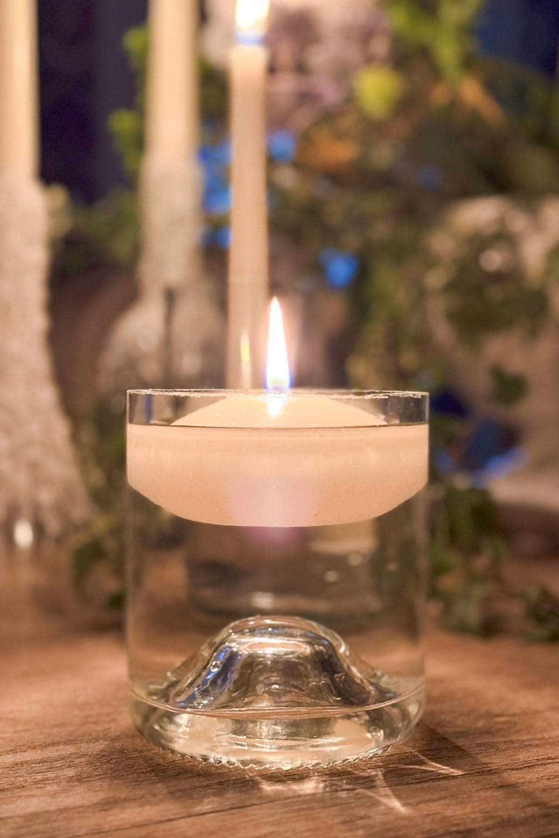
- What's your best estimate of how long the white wax candle near (x=278, y=462) is?
- 7.2 cm.
- Depth of the white wax candle near (x=278, y=462) from the viewer?
- 32.1 cm.
